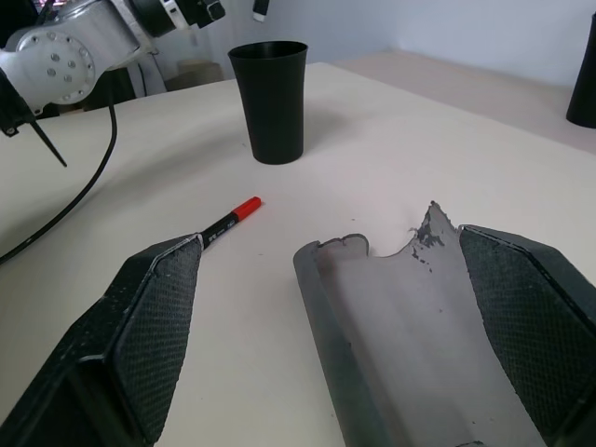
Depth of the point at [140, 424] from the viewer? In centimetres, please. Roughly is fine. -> I'd say 6 cm.
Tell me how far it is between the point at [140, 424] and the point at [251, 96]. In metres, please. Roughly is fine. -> I get 0.34 m.
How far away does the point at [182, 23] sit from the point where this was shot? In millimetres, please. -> It's about 314 mm away.
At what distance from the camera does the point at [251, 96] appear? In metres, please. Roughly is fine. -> Maybe 0.37 m.
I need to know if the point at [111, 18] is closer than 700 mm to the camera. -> yes
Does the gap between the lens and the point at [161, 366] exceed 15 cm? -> no
